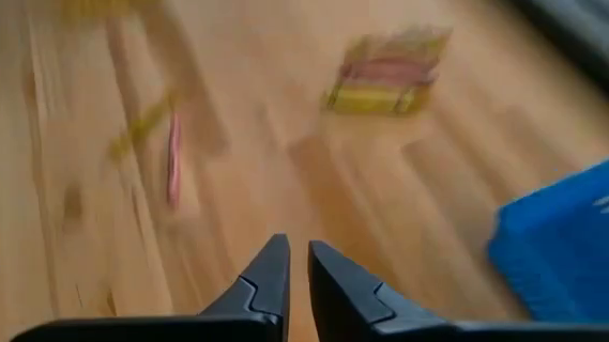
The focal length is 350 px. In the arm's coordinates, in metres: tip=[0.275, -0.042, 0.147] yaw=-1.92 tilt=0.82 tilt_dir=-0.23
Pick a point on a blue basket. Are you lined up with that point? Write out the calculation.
Blue basket: at (548, 249)
Where the gripper would land if lowered straight down: (313, 315)
Offset right in the picture ≈ 0.176 m
Offset up in the picture ≈ 0.044 m
Picture right, in the arm's axes = (cos(yaw), sin(yaw)) = (cos(-1.92), sin(-1.92)) = (-0.342, -0.940)
Picture up, in the arm's axes = (-sin(yaw), cos(yaw)) = (0.940, -0.342)
Move = offset right · picture right + offset up · picture up = 0.176 · (-0.342, -0.940) + 0.044 · (0.940, -0.342) = (-0.019, -0.180) m
Goal = tip + move = (0.275, -0.042) + (-0.019, -0.180) = (0.256, -0.222) m
Distance to move = √((-0.019)² + (-0.180)²) = 0.181 m
Lined up (within 0.02 m)? 0.181 ≥ 0.02, so no
